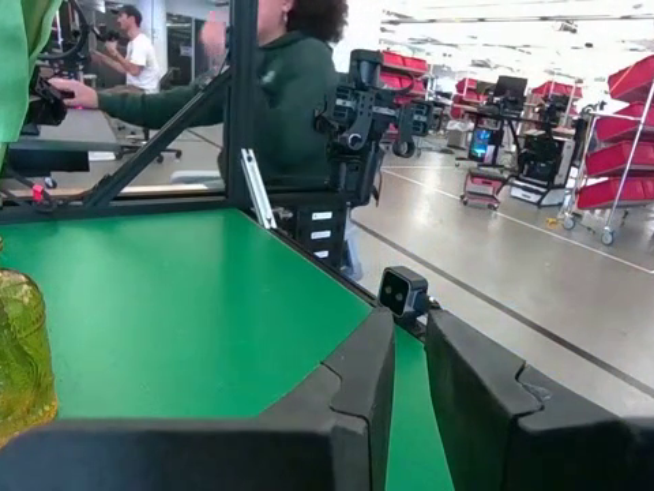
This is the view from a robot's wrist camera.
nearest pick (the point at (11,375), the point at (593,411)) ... the point at (593,411)
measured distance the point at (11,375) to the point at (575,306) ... 111 inches
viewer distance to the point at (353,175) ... 36 inches
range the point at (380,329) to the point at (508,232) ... 158 inches
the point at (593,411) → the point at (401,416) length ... 12 inches
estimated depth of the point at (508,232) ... 148 inches
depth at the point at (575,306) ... 99 inches
